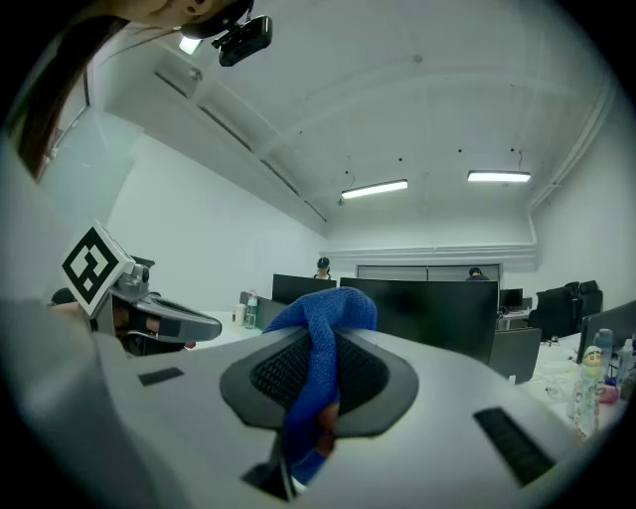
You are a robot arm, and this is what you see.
For this image, determine the depth of pixel [376, 223]. Use meters.
Answer:
approximately 3.66 m
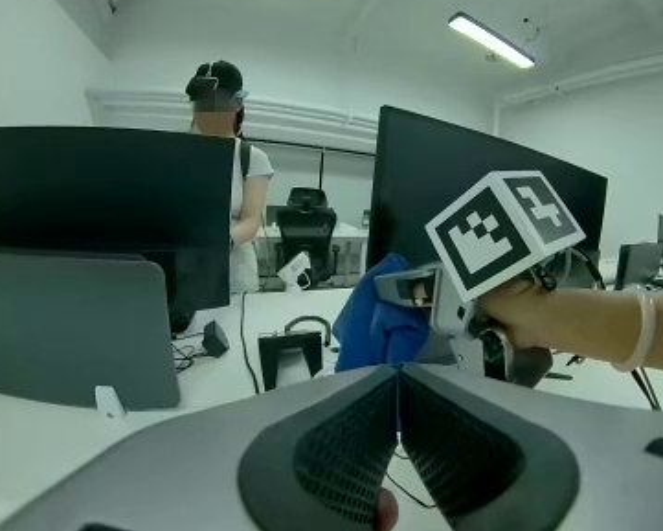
For this image, determine the depth of pixel [166, 101]. Use meters.
Answer:
approximately 2.49 m
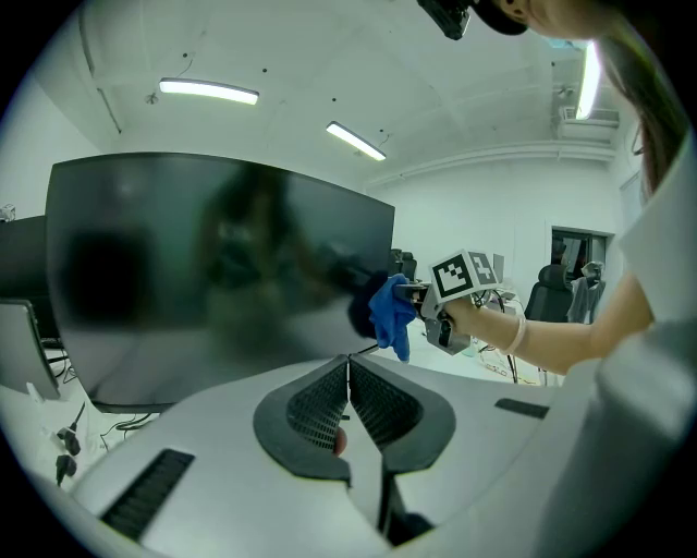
For this image, determine the depth of pixel [431, 219]. Use meters.
Answer:
approximately 2.83 m
